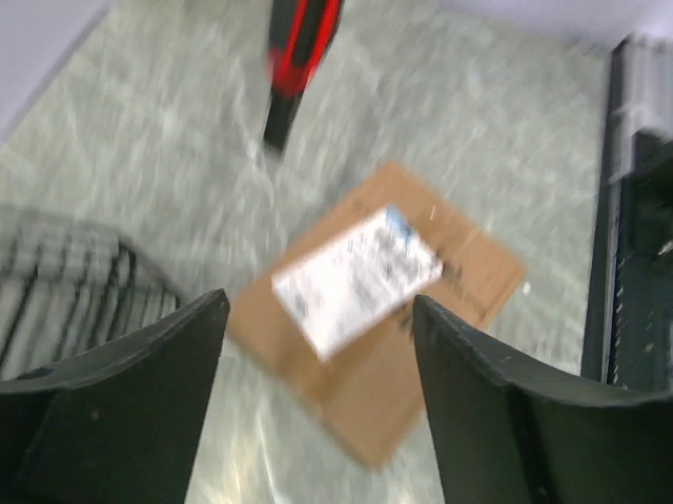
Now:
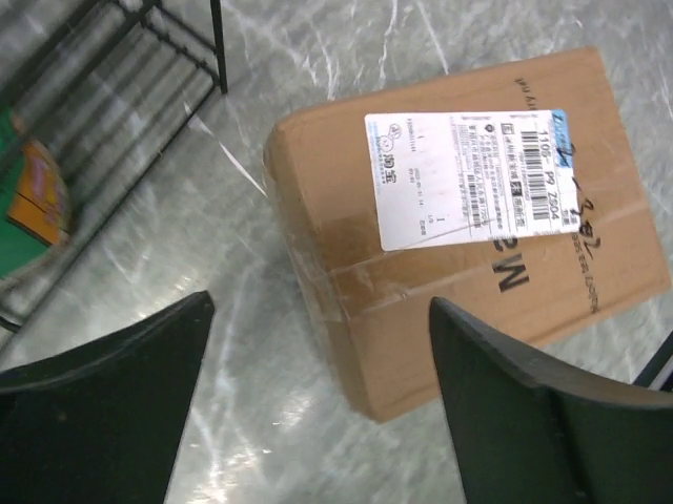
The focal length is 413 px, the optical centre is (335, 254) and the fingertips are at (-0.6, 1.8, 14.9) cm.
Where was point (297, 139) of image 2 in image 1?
[238, 319]
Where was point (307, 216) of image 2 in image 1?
[268, 362]
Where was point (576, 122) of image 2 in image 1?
[404, 204]
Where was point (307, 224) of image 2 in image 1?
[270, 366]
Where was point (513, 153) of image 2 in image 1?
[374, 249]
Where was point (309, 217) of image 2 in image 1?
[269, 362]
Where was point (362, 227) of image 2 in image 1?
[302, 349]
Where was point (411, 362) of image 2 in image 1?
[379, 416]
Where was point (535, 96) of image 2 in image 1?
[371, 205]
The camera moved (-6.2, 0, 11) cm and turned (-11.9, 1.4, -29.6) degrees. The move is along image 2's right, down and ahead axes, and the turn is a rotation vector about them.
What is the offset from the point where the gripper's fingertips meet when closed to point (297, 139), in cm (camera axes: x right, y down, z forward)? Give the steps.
Match in image 1: (238, 319)
Lens distortion: small
With the camera's turn undone = (238, 319) rotated by (11.9, -1.4, 29.6) degrees = (230, 177)
Shift in x = 230 − 297 = -67 px
Pixels from centre = 230 − 335 = -105 px
Depth = (focal length × move right − pixels from centre × move ahead) ÷ shift = (413 × (-6.2) − (-105) × 11) ÷ (-67) = (-2560.6 − (-1155)) ÷ (-67) = -1405.6 ÷ (-67) = 21.0 cm
Right of the camera = (x − centre x) × depth ÷ focal length = (297 − 335) × 21.0 ÷ 413 = -1.9 cm
Down from the camera = (y − centre y) × depth ÷ focal length = (139 − 254) × 21.0 ÷ 413 = -5.8 cm
From the fingertips = (right, down, depth) − fingertips = (-1.9, -5.8, 21.0) − (-0.6, 1.8, 14.9) = (-1.3, -7.6, 6.1) cm
Between the fingers? no
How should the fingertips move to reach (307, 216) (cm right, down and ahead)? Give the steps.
Match in image 1: (268, 362)
Lens distortion: small
With the camera's turn undone = (268, 362) rotated by (11.9, -1.4, 29.6) degrees = (237, 229)
Shift in x = 237 − 307 = -70 px
Pixels from centre = 237 − 335 = -98 px
Depth = (focal length × move right − pixels from centre × move ahead) ÷ shift = (413 × (-6.2) − (-98) × 11) ÷ (-70) = (-2560.6 − (-1078)) ÷ (-70) = -1482.6 ÷ (-70) = 21.2 cm
Right of the camera = (x − centre x) × depth ÷ focal length = (307 − 335) × 21.2 ÷ 413 = -1.4 cm
Down from the camera = (y − centre y) × depth ÷ focal length = (216 − 254) × 21.2 ÷ 413 = -2.0 cm
From the fingertips = (right, down, depth) − fingertips = (-1.4, -2.0, 21.2) − (-0.6, 1.8, 14.9) = (-0.8, -3.8, 6.3) cm
Between the fingers? no
